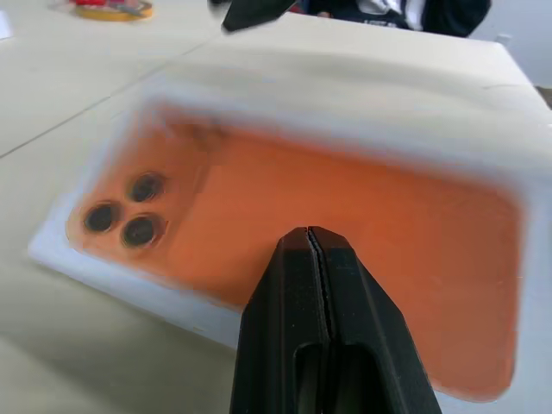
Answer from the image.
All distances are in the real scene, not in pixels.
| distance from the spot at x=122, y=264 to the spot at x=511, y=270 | 0.13 meters |
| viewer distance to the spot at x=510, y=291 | 0.10 meters |
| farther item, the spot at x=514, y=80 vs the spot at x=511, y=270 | The spot at x=514, y=80 |
